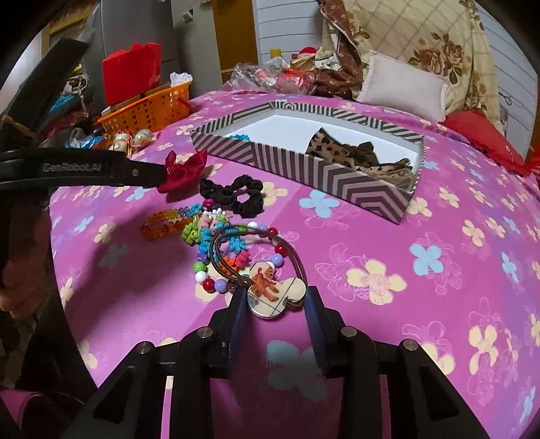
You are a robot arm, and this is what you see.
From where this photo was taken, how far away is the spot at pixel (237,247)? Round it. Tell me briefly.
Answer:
The spot at pixel (237,247) sits 0.15 metres from the camera.
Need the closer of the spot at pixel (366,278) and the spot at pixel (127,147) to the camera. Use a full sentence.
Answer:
From the camera's viewpoint, the closer of the spot at pixel (366,278) and the spot at pixel (127,147) is the spot at pixel (366,278).
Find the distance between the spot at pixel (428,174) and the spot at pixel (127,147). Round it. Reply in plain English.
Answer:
Straight-line distance, the spot at pixel (428,174) to the spot at pixel (127,147): 0.61 metres.
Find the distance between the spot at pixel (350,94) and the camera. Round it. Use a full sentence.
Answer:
Seen from the camera, the spot at pixel (350,94) lies at a depth of 0.72 metres.
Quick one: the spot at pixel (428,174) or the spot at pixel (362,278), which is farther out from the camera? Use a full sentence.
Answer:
Of the two, the spot at pixel (362,278) and the spot at pixel (428,174), the farther is the spot at pixel (428,174).
